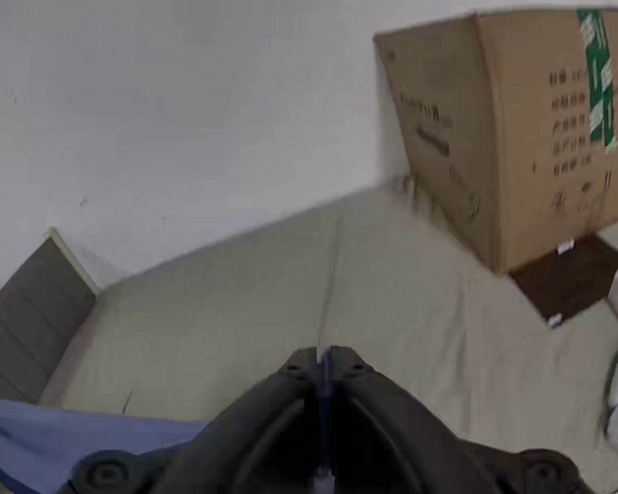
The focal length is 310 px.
Quick check: how far is the spot at pixel (436, 406) from the spot at pixel (241, 13), in m? Tell me briefly.
Estimated: 1.114 m.
Check if the spot at pixel (419, 15) is closer to camera than the spot at pixel (505, 284). Answer yes or no.
No
Work out which of the spot at pixel (436, 406) and the spot at pixel (536, 285) is closer to the camera. Answer in a sentence.
The spot at pixel (436, 406) is closer.
In the actual world, the spot at pixel (505, 284) is how far from the spot at pixel (419, 15), in m? Tell me briefly.
Looks like 0.856 m.
